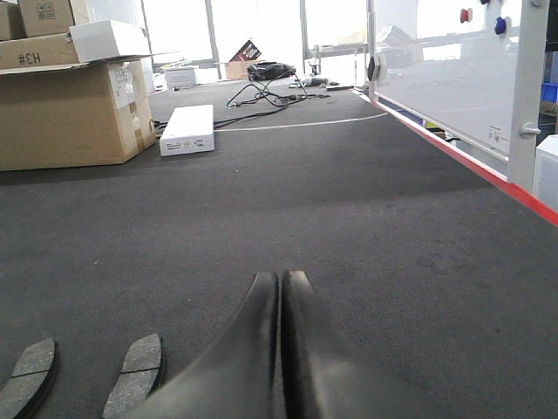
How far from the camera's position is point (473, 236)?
0.562 metres

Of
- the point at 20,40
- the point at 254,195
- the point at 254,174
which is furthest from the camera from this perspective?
the point at 20,40

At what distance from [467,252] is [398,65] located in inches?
42.15

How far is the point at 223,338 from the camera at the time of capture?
0.088 m

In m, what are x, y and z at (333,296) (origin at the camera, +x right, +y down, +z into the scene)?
(0.059, 0.109, 0.463)

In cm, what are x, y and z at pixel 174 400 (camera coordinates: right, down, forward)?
(-1.6, 3.2, 6.7)

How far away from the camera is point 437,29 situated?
108.1 cm

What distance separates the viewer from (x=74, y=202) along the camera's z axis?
84.1 cm

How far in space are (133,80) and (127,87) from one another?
51 mm

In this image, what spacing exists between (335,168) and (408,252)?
15.50 inches

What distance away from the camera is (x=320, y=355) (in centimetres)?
8.2

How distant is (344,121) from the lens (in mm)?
1390

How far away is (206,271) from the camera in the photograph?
54.0cm

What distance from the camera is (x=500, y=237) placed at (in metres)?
0.552

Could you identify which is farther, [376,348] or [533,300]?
[533,300]

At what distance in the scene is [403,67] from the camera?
1.387 meters

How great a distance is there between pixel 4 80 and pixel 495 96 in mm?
1087

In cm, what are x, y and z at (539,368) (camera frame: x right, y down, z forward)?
(20.6, 13.8, 34.4)

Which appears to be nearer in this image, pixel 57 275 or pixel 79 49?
pixel 57 275

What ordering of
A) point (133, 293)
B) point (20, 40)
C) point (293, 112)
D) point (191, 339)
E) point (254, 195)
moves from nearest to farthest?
point (191, 339), point (133, 293), point (254, 195), point (20, 40), point (293, 112)

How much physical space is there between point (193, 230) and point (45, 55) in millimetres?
683

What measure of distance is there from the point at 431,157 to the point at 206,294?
2.036ft

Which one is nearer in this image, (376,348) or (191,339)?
(376,348)
